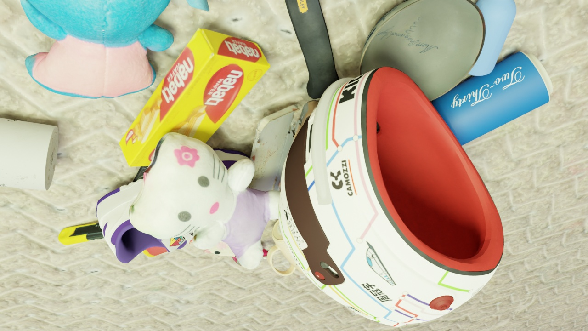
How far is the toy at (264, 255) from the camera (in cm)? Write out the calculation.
Endpoints: (233, 260), (268, 250)
Actual size ≈ 7.1 cm
Apparent size = √((268 − 233)² + (260 − 250)²) = 36 px
Focal length ≈ 420 px
Distance from the camera = focal length × actual size ÷ apparent size = 420 × 7.1 ÷ 36 = 82.8 cm
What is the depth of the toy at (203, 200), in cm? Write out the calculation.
Endpoints: (146, 170), (277, 218)
Actual size ≈ 18.0 cm
Apparent size = √((277 − 146)² + (218 − 170)²) = 140 px
Distance from the camera = focal length × actual size ÷ apparent size = 420 × 18.0 ÷ 140 = 54.0 cm
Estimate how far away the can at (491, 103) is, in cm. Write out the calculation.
Endpoints: (447, 124), (545, 69)
Actual size ≈ 15.6 cm
Apparent size = √((545 − 447)² + (124 − 69)²) = 112 px
Distance from the camera = focal length × actual size ÷ apparent size = 420 × 15.6 ÷ 112 = 58.5 cm
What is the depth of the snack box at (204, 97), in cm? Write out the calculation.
Endpoints: (240, 38), (137, 166)
Actual size ≈ 20.0 cm
Apparent size = √((240 − 137)² + (166 − 38)²) = 164 px
Distance from the camera = focal length × actual size ÷ apparent size = 420 × 20.0 ÷ 164 = 51.2 cm
